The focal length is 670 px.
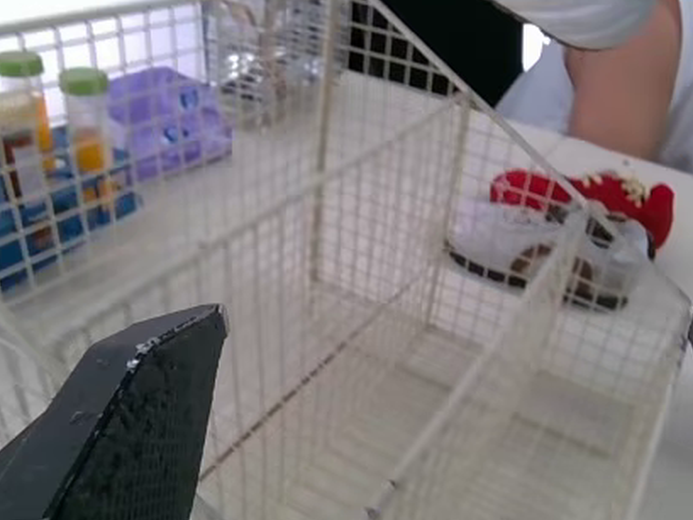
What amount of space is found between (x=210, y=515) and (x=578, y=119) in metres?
0.831

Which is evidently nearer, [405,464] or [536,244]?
[405,464]

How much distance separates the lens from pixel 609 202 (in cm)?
54.5

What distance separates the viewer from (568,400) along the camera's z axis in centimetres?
40.6

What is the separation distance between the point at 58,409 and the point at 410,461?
11.8 centimetres

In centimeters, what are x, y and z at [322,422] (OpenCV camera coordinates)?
(-1.2, 9.0, 37.2)

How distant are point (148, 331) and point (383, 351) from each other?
34.1cm

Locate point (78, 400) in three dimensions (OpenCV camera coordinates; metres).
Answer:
(-0.027, 0.014, 0.069)

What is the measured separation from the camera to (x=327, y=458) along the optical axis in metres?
0.355

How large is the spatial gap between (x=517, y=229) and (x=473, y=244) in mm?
35

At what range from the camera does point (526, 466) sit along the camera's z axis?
14.22 inches

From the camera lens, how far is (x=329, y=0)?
1.001 feet

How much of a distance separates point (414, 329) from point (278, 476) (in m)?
0.137

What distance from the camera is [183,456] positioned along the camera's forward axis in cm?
8.4

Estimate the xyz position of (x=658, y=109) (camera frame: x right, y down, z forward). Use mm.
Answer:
(397, -193, 827)

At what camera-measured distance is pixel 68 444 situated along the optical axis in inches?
2.49

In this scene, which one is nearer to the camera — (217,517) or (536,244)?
(217,517)

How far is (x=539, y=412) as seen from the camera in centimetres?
39.5

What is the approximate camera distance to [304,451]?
0.356 metres

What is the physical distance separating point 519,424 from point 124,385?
34.9cm
